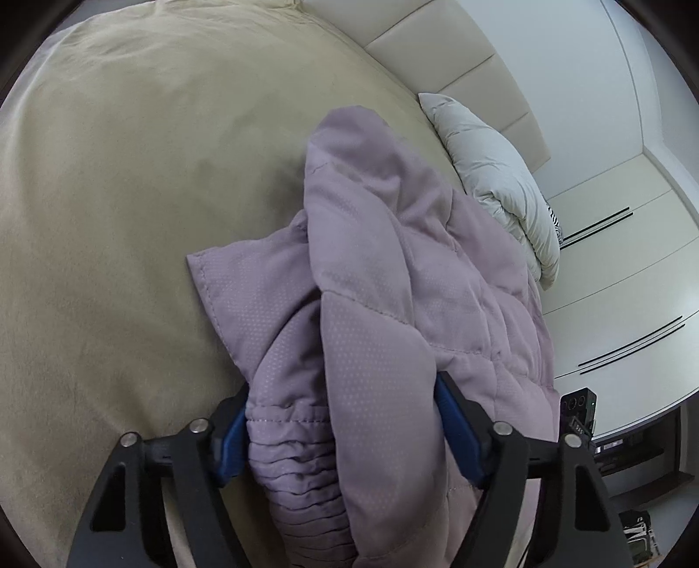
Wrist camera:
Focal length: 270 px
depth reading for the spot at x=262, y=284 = 0.093 m
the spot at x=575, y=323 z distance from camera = 1.327 m
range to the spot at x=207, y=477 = 0.046 m
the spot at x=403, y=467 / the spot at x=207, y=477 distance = 0.057 m
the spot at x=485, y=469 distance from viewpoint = 0.055 m
